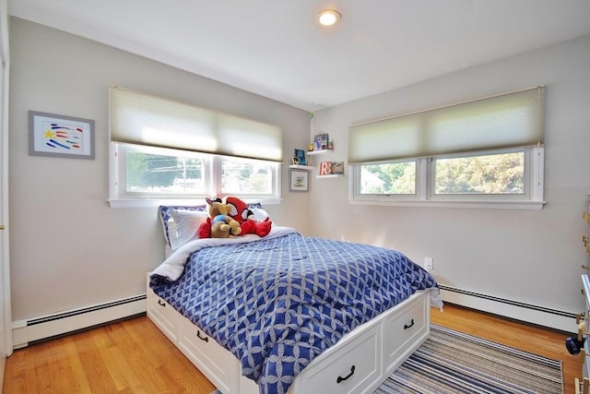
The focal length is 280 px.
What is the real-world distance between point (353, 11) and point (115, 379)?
2.68m

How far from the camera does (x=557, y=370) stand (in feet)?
5.69

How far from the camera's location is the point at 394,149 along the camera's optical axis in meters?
3.17

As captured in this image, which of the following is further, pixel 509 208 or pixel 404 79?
pixel 404 79

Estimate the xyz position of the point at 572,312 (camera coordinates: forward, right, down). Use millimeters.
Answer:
(2180, 2127, 885)

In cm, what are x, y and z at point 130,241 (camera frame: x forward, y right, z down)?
(242, -140, 38)

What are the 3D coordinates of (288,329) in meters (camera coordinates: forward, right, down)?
(1.21, -0.03, 0.56)

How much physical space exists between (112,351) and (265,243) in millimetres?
1274

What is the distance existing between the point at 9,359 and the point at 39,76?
1896 millimetres

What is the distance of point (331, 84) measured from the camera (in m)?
3.08

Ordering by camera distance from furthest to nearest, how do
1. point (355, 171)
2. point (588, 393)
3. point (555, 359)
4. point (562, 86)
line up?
1. point (355, 171)
2. point (562, 86)
3. point (555, 359)
4. point (588, 393)

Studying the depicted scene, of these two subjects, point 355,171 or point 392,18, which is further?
point 355,171

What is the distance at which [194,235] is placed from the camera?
93.7 inches

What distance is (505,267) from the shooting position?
2482mm

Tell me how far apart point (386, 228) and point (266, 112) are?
1.98 meters

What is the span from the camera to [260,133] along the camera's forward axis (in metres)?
3.35

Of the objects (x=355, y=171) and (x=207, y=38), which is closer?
(x=207, y=38)

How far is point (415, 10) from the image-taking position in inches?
72.7

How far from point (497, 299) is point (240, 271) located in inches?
92.3

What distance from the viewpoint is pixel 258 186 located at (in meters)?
3.45

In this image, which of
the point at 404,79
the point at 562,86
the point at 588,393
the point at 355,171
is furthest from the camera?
the point at 355,171

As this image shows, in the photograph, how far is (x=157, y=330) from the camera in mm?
2207

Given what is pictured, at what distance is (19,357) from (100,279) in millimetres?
622
